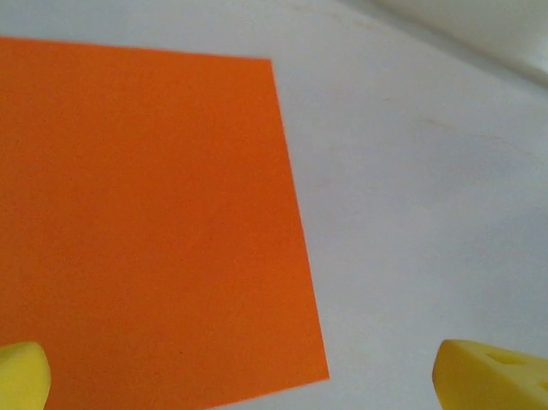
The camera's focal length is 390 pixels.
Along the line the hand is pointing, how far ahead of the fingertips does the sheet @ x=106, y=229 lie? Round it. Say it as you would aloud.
four inches

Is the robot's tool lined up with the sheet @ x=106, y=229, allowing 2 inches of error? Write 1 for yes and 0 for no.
0

